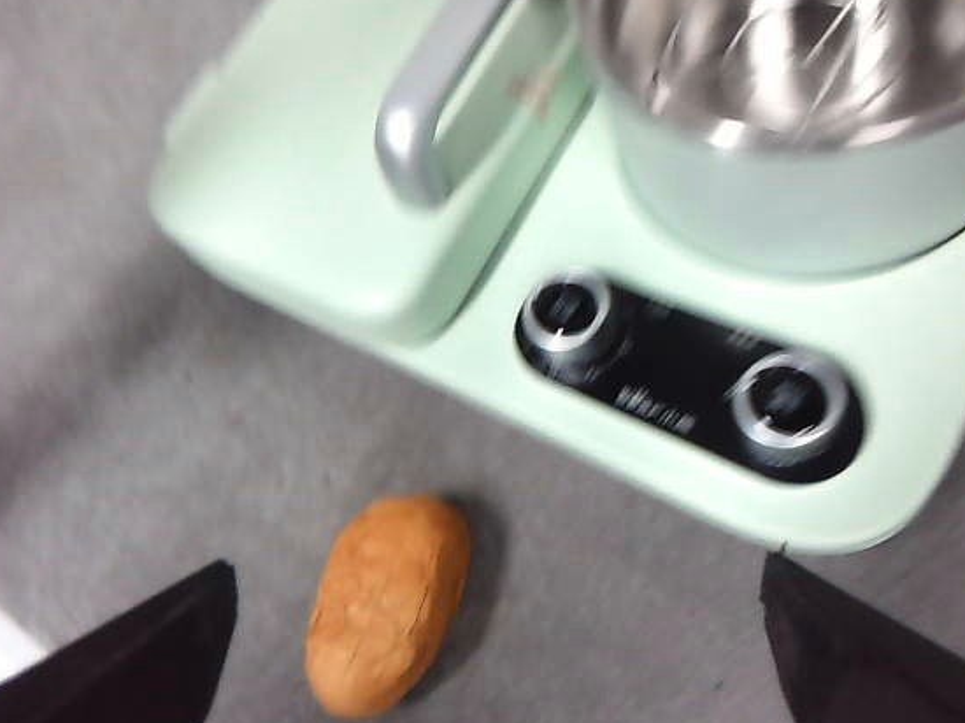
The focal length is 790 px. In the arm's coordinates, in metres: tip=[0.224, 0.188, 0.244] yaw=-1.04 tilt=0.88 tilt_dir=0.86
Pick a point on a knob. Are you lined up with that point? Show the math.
Knob: pixel (790, 397)
Where the gripper would land if it went straight down: (696, 699)
Offset right in the picture ≈ 0.049 m
Offset up in the picture ≈ 0.086 m
Picture right, in the arm's axes = (cos(yaw), sin(yaw)) = (cos(-1.04), sin(-1.04)) = (0.506, -0.862)
Picture up, in the arm's axes = (-sin(yaw), cos(yaw)) = (0.862, 0.506)
Move = offset right × picture right + offset up × picture up = 0.049 × (0.506, -0.862) + 0.086 × (0.862, 0.506) = (0.099, 0.001) m
Goal = tip + move = (0.224, 0.188) + (0.099, 0.001) = (0.323, 0.189) m
Distance to move = √(0.099² + 0.001²) = 0.099 m
Lined up (within 0.02 m)? 0.099 ≥ 0.02, so no
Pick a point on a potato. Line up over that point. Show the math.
Potato: pixel (392, 579)
Where the gripper would land if it went straight down: (696, 699)
Offset right in the picture ≈ -0.106 m
Offset up in the picture ≈ 0.041 m
Picture right, in the arm's axes = (cos(yaw), sin(yaw)) = (cos(-1.04), sin(-1.04)) = (0.506, -0.862)
Picture up, in the arm's axes = (-sin(yaw), cos(yaw)) = (0.862, 0.506)
Move = offset right × picture right + offset up × picture up = -0.106 × (0.506, -0.862) + 0.041 × (0.862, 0.506) = (-0.018, 0.112) m
Goal = tip + move = (0.224, 0.188) + (-0.018, 0.112) = (0.206, 0.300) m
Distance to move = √((-0.018)² + 0.112²) = 0.113 m
Lined up to begin with (within 0.02 m)? 0.113 ≥ 0.02, so no
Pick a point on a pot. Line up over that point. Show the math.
Pot: pixel (841, 176)
Where the gripper would land if it went straight down: (696, 699)
Offset right in the picture ≈ 0.071 m
Offset up in the picture ≈ 0.131 m
Picture right, in the arm's axes = (cos(yaw), sin(yaw)) = (cos(-1.04), sin(-1.04)) = (0.506, -0.862)
Picture up, in the arm's axes = (-sin(yaw), cos(yaw)) = (0.862, 0.506)
Move = offset right × picture right + offset up × picture up = 0.071 × (0.506, -0.862) + 0.131 × (0.862, 0.506) = (0.149, 0.005) m
Goal = tip + move = (0.224, 0.188) + (0.149, 0.005) = (0.373, 0.193) m
Distance to move = √(0.149² + 0.005²) = 0.149 m
Lined up to begin with (within 0.02 m)? 0.149 ≥ 0.02, so no
